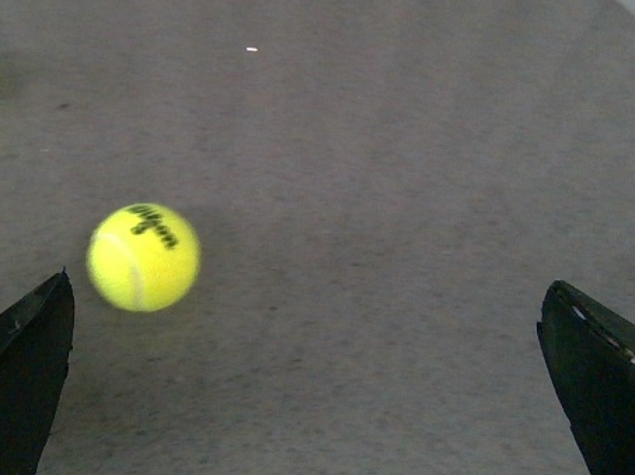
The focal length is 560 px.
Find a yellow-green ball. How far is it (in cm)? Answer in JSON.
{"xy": [145, 248], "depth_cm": 30.9}
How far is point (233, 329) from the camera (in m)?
0.36
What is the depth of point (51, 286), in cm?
9.5
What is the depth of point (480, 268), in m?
0.41
